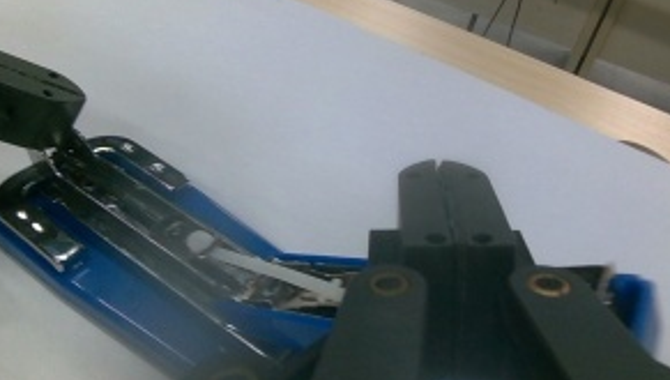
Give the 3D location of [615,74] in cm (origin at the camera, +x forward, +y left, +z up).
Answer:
(125.7, -75.7, 31.0)

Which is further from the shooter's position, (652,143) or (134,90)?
(652,143)

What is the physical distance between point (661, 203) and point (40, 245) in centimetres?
26.8

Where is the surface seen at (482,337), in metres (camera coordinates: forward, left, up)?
(0.076, -0.023, -0.023)

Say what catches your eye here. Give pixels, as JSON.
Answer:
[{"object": "lid", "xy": [629, 300]}]

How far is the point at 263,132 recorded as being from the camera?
0.248 meters

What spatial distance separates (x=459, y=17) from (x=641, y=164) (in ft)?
3.996

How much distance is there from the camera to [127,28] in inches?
11.93

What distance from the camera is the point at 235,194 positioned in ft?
0.712

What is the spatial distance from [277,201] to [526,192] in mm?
118

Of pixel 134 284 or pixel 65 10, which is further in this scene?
pixel 65 10

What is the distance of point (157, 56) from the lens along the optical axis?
28.5 cm

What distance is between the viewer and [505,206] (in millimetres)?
226

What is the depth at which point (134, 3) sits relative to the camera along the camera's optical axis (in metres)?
0.326

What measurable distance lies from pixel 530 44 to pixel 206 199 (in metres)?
1.340

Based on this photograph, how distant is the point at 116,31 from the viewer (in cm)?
30.0

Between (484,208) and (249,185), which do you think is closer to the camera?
(484,208)

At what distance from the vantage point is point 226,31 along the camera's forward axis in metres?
0.314
